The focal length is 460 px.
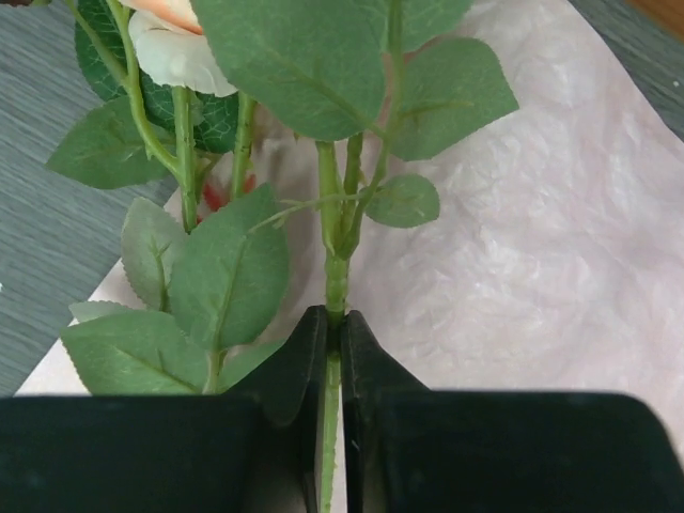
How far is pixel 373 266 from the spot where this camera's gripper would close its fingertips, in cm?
2.5

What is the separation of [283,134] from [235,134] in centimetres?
1.7

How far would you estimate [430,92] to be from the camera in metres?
0.10

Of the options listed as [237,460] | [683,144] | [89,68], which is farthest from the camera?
[683,144]

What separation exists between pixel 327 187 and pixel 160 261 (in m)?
0.06

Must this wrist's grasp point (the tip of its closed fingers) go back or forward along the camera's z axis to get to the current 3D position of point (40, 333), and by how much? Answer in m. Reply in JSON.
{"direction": "forward", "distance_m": 0.020}

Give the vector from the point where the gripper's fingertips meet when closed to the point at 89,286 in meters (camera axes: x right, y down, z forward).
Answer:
(-0.087, -0.009, 0.015)

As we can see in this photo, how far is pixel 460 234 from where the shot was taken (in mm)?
157

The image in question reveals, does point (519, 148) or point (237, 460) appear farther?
point (519, 148)

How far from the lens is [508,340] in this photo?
168 mm

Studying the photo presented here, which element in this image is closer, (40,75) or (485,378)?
(40,75)

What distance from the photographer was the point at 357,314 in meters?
0.14

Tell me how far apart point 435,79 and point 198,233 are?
0.07m

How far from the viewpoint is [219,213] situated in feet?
0.43

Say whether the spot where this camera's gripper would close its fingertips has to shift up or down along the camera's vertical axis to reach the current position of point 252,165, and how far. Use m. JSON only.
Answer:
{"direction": "up", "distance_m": 0.049}

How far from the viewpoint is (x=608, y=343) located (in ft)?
0.55

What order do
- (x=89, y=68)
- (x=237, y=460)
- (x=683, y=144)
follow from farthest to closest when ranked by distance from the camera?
(x=683, y=144)
(x=89, y=68)
(x=237, y=460)

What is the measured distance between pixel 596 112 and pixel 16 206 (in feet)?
0.64

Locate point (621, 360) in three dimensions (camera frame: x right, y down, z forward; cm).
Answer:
(10.3, 3.9, 16.9)

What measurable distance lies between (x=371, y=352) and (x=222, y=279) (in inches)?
2.02

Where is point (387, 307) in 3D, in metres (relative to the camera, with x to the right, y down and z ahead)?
(0.016, 0.018, 0.165)

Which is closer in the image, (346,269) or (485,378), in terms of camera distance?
(346,269)

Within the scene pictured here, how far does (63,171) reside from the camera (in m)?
0.13

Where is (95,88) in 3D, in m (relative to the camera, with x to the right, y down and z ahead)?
(-0.070, -0.048, 0.131)

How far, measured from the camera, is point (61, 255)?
0.16m

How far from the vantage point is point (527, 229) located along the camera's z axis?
0.16m

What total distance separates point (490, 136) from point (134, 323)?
0.405ft
